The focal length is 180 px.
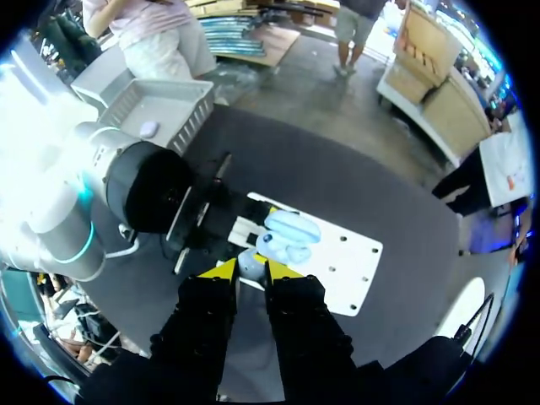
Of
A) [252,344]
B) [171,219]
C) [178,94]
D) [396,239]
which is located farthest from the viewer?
[178,94]

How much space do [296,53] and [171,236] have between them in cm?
209.3

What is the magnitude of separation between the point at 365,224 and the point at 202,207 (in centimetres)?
31.1

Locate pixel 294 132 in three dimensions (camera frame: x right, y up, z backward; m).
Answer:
(0.078, 0.141, -0.371)

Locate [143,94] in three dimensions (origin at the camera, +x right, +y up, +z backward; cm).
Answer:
(-38.5, 33.8, -42.6)

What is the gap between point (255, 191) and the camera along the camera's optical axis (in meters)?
0.34

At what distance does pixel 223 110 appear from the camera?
0.39 metres

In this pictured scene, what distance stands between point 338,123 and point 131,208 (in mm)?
1377

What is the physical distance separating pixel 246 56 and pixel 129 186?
1719mm

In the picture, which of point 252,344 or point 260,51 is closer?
point 252,344

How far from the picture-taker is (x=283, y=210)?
14.3cm

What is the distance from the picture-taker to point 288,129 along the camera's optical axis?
1.225 ft

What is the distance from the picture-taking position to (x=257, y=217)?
16.1cm

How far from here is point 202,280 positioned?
0.09 m

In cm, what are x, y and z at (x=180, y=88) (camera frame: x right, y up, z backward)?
(-20.2, 27.8, -36.2)

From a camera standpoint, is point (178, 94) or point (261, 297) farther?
point (178, 94)

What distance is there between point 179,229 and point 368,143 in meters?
1.36

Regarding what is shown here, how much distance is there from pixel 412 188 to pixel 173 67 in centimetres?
92.3

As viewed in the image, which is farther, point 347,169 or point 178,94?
point 178,94

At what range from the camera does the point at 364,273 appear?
11.09 inches

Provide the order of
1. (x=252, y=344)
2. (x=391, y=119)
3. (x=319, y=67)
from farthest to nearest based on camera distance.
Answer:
(x=319, y=67) > (x=391, y=119) > (x=252, y=344)

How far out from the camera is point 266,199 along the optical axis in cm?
33.3

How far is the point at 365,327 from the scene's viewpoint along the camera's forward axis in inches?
9.99
